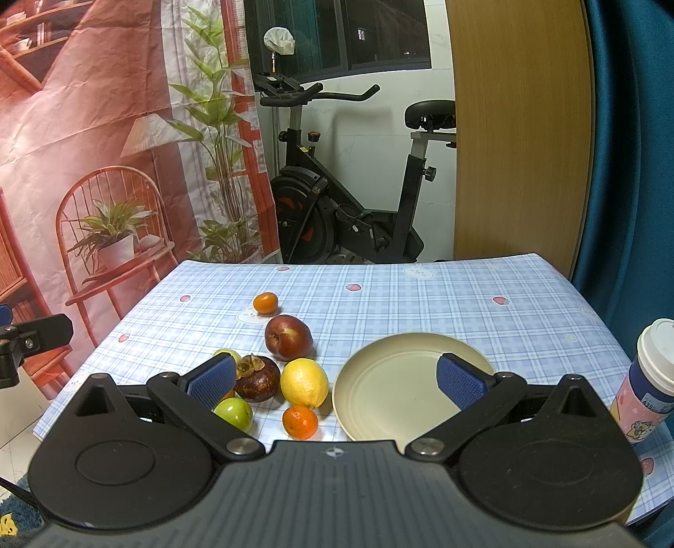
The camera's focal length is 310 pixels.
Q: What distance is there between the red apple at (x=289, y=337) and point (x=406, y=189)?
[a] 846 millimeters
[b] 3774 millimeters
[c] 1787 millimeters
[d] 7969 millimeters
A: [a] 846 millimeters
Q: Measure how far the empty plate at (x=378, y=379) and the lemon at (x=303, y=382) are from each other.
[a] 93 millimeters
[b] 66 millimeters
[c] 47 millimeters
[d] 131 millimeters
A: [a] 93 millimeters
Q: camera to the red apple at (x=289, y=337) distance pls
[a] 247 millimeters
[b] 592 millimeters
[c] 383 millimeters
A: [c] 383 millimeters
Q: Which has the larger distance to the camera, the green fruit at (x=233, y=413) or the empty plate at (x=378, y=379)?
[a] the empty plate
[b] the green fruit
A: [a] the empty plate
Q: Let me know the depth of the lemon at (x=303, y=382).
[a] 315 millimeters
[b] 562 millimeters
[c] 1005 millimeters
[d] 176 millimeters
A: [a] 315 millimeters
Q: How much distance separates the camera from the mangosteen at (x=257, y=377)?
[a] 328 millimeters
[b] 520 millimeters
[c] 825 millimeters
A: [a] 328 millimeters
